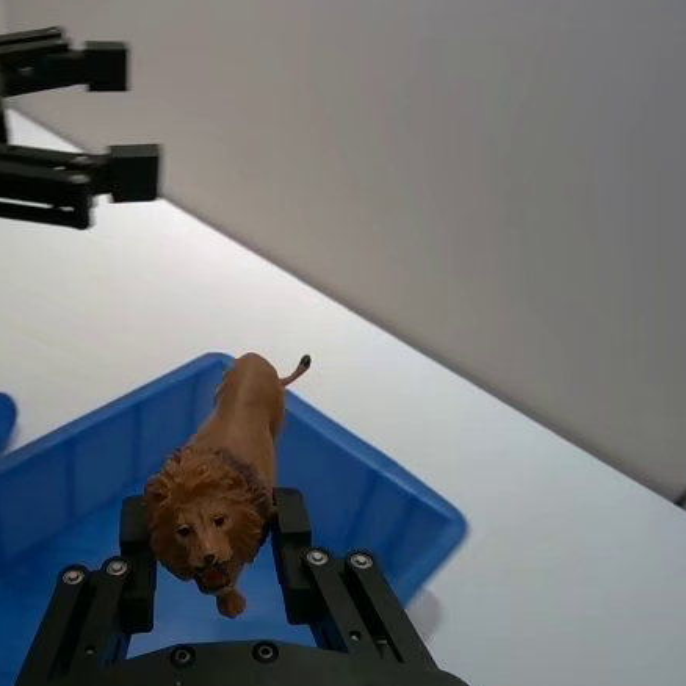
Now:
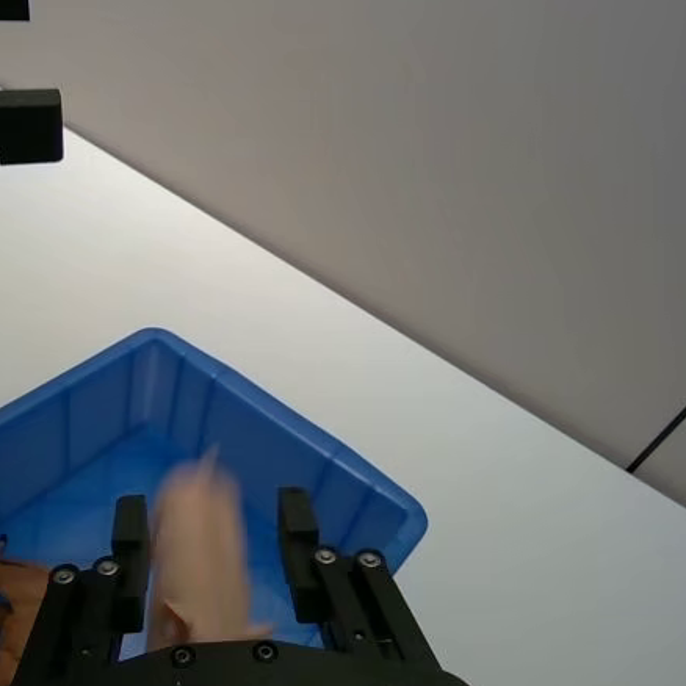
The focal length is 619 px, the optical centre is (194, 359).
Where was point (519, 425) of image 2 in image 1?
[566, 455]
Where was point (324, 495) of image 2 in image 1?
[373, 505]
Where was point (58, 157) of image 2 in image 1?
[154, 197]
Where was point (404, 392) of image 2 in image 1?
[452, 421]
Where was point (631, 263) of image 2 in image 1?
[672, 298]
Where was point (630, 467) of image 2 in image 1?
[679, 500]
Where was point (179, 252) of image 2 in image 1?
[238, 290]
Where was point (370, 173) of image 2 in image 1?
[418, 216]
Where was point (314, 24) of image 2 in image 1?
[364, 83]
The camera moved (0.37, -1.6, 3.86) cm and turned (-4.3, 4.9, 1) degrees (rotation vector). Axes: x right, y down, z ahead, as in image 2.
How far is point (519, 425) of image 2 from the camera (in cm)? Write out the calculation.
In image 1: (566, 455)
Lens distortion: small
With the camera's turn undone = (566, 455) rotated by (4.3, -4.9, -1) degrees = (496, 399)
Shift in y = 399 - 425 = -26 px
Pixels from centre = 399 - 359 = 40 px
Depth = (focal length · move down - pixels from centre · move ahead) / shift = (619 · (-1.6) - 40 · 3.86) / (-26) = (-990.4 - 154.4) / (-26) = -1144.8 / (-26) = 44.0 cm
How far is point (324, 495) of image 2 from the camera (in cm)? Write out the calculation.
In image 1: (373, 505)
Lens distortion: small
With the camera's turn undone = (373, 505) rotated by (4.3, -4.9, -1) degrees = (317, 452)
Shift in y = 452 - 495 = -43 px
Pixels from centre = 452 - 359 = 93 px
Depth = (focal length · move down - pixels from centre · move ahead) / shift = (619 · (-1.6) - 93 · 3.86) / (-43) = (-990.4 - 358.98) / (-43) = -1349.38 / (-43) = 31.4 cm
